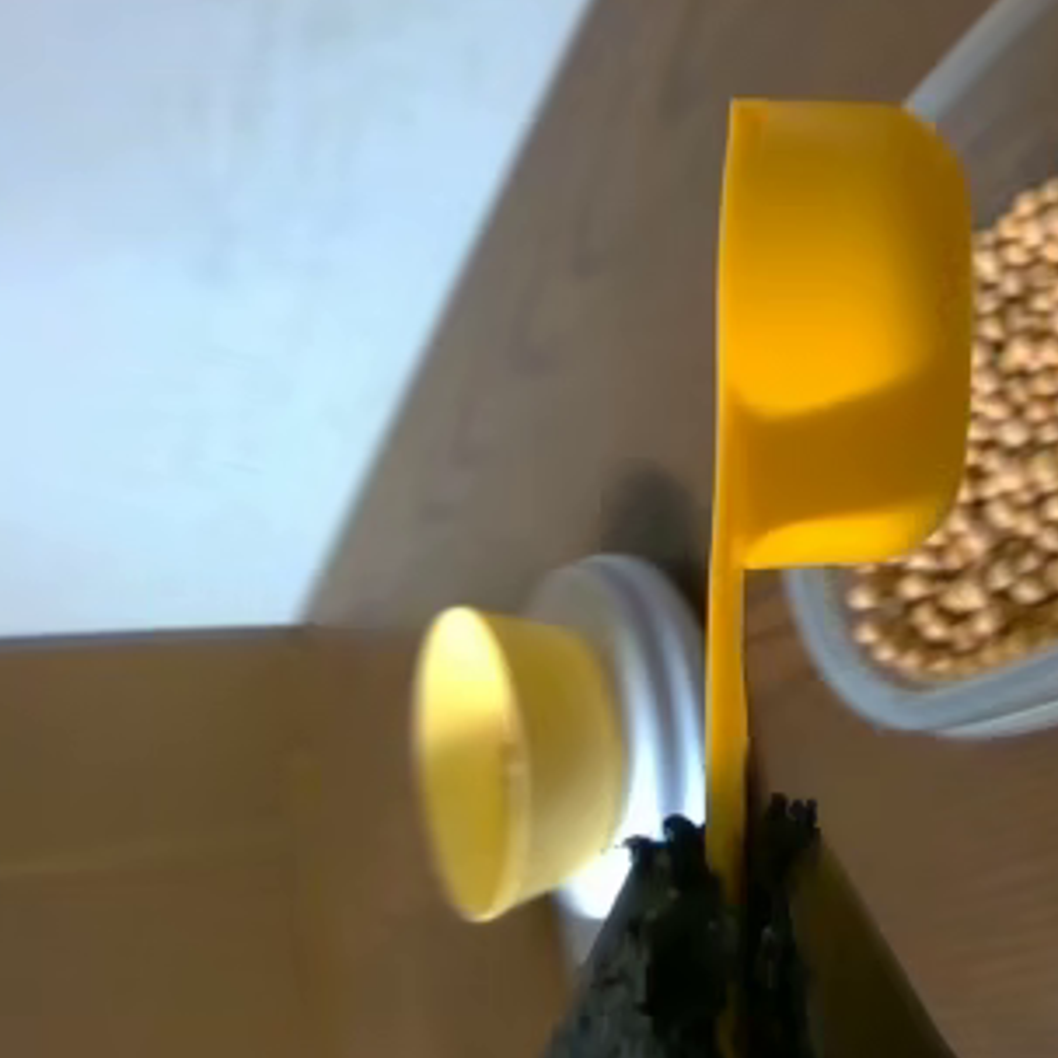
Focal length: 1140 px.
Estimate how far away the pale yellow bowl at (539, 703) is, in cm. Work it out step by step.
Physical size ≈ 10.0 cm
Edges: (499, 616), (539, 893)
Size in the image = √((539 − 499)² + (893 − 616)²) = 280 px
Depth = focal length × physical size ÷ size in the image = 1140 × 10.0 ÷ 280 = 40.7 cm
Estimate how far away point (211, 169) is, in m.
0.592
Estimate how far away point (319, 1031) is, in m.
1.069
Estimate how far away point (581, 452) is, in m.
0.550
